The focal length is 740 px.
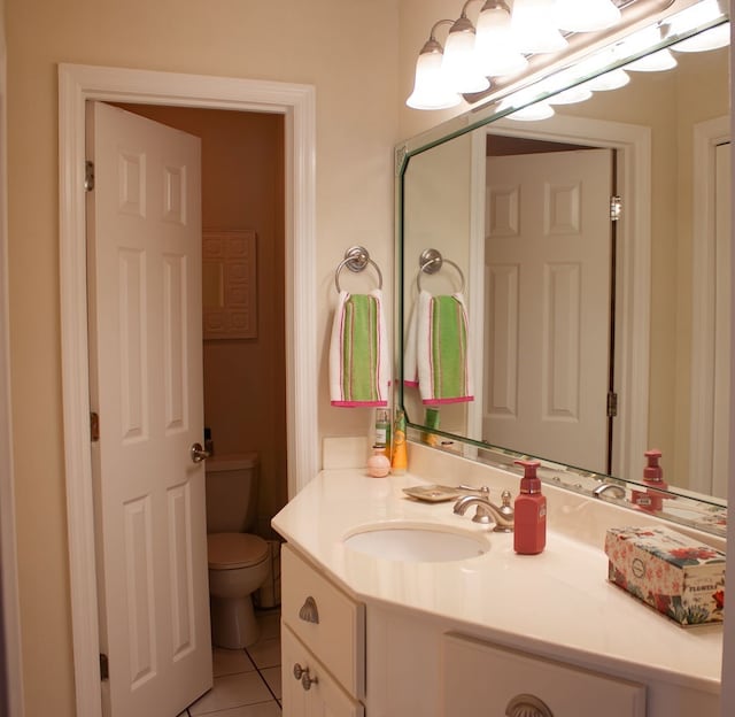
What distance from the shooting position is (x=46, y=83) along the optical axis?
209cm

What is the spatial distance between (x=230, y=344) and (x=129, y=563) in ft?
4.89

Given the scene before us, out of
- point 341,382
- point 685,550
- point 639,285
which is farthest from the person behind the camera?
point 341,382

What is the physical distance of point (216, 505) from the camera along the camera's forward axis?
3383mm

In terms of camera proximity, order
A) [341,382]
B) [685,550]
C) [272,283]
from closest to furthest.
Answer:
1. [685,550]
2. [341,382]
3. [272,283]

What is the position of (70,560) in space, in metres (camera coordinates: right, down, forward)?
(-0.86, 0.59, 2.16)

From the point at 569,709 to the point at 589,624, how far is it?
0.13 metres

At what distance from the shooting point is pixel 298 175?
228cm

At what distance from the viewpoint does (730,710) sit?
0.73m

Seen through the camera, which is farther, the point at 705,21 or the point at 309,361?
the point at 309,361

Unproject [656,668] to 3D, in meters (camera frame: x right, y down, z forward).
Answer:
(0.38, 0.41, 0.98)

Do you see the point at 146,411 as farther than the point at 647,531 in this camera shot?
Yes

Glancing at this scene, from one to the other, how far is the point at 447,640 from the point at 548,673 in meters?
0.18

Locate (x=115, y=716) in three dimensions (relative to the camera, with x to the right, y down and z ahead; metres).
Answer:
(-0.77, 1.09, 2.26)

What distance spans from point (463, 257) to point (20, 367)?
1288mm

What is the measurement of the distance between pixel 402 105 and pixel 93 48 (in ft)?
3.06

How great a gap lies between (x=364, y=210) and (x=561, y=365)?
3.24 ft

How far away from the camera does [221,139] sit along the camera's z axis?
3.55 meters

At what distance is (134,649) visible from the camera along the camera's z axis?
2.33 m

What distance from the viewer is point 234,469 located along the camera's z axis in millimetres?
3389

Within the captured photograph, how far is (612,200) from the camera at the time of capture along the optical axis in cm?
145

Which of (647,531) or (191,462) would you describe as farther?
(191,462)

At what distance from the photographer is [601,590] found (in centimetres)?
127
